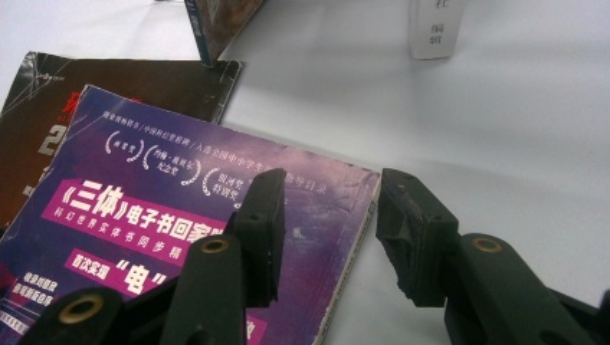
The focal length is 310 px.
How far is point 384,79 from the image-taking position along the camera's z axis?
0.481 feet

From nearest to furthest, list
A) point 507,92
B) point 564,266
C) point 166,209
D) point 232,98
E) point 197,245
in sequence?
point 197,245 → point 564,266 → point 507,92 → point 166,209 → point 232,98

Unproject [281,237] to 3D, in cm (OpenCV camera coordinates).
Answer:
(-0.6, 1.7, 8.3)

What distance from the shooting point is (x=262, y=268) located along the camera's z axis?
7.2 cm

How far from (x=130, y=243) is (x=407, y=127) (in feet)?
0.45

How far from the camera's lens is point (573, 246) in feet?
0.33

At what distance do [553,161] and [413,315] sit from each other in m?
0.07

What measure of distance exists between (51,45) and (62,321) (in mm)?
330

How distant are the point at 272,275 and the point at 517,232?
0.09 meters

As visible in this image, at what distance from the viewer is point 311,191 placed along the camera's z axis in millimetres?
129

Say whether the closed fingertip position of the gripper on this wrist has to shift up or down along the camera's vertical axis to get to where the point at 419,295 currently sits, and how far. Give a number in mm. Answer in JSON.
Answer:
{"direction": "down", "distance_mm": 22}

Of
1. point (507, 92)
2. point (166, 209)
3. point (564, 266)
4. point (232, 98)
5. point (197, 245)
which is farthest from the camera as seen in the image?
point (232, 98)

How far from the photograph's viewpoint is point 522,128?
11.8cm

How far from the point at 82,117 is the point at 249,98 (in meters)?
0.11

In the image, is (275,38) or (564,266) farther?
(275,38)

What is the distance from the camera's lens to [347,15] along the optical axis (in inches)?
6.68

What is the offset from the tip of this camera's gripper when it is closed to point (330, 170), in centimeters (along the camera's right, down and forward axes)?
(0.2, -0.8, 1.8)

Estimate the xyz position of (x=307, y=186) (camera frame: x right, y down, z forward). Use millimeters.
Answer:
(1, 5, 130)

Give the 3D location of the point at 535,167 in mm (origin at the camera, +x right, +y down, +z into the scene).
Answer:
(83, -2, 111)

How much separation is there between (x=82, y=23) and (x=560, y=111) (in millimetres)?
352

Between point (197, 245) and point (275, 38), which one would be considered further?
point (275, 38)

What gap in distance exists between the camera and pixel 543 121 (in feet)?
0.38

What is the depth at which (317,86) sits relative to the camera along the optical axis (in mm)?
159

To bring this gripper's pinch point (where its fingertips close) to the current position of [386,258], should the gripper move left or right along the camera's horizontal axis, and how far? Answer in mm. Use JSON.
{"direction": "right", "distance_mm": 22}

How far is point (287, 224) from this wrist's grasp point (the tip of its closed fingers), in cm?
2.5

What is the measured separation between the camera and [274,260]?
7.3cm
